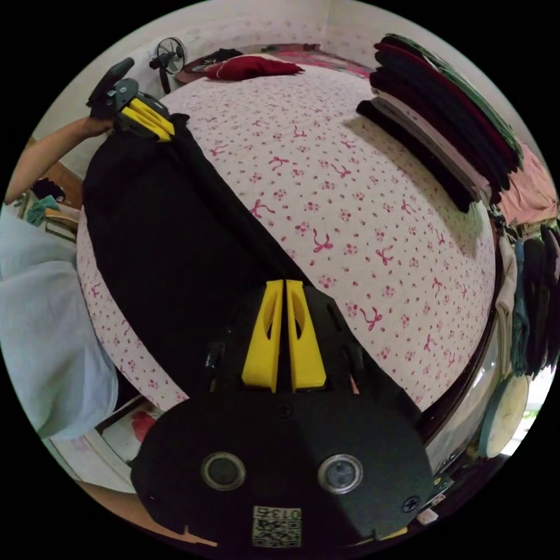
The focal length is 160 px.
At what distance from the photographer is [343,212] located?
215mm

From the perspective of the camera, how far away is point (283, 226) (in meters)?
0.210

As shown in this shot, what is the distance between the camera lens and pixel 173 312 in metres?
0.183

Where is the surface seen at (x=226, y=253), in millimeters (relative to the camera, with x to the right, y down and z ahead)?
(-68, -37, 193)

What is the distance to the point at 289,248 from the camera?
0.678 feet

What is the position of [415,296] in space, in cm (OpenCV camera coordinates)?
(21.0, 1.9, 20.2)

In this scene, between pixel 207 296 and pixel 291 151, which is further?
pixel 291 151

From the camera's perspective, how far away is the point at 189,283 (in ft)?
0.614

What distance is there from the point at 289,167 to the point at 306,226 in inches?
4.41

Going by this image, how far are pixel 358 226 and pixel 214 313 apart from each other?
22.9 cm

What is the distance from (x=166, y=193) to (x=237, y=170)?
0.399 feet

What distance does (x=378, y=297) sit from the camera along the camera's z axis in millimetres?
201

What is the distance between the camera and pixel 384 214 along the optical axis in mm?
217

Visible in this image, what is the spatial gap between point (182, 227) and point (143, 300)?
0.118 metres

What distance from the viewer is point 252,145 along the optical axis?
23.1 centimetres

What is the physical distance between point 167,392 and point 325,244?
1.049 feet

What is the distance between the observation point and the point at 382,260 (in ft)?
0.681

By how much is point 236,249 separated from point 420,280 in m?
0.282

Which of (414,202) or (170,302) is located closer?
(170,302)

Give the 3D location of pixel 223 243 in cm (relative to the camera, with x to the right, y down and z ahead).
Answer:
(-7.1, -5.0, 19.3)
